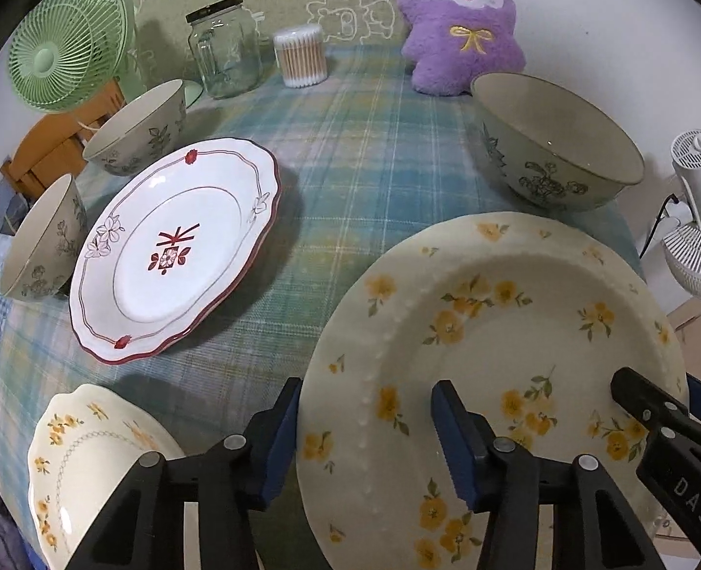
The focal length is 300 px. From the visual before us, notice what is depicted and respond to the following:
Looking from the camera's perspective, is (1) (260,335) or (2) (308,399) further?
(1) (260,335)

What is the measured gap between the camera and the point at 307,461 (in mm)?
90

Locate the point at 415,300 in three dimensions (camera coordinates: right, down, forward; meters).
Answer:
(0.026, 0.006, 0.119)

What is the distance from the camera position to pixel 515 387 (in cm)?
11.8

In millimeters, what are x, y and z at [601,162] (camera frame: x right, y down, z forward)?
(171, -90, 141)

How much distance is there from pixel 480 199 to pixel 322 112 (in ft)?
0.568

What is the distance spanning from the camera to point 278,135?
24.2cm

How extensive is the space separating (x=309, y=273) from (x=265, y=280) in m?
0.026

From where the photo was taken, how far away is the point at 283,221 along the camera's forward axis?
0.188m

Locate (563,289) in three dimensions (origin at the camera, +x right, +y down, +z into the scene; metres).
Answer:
(0.107, 0.000, 0.124)

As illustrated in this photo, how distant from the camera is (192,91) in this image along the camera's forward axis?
334 millimetres

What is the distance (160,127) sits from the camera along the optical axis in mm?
199

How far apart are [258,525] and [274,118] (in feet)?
1.053

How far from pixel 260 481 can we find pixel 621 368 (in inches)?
6.50

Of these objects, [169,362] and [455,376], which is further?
[169,362]

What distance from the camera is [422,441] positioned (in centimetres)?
10.8

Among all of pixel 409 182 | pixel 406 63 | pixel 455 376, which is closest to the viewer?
pixel 455 376

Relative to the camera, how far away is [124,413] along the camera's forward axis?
0.329 feet

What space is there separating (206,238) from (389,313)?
0.443 ft

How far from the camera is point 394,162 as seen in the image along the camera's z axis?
0.207 metres

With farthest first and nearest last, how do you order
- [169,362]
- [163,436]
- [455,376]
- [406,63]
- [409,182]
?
[406,63], [409,182], [169,362], [455,376], [163,436]

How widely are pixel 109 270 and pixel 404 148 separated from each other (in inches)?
9.65
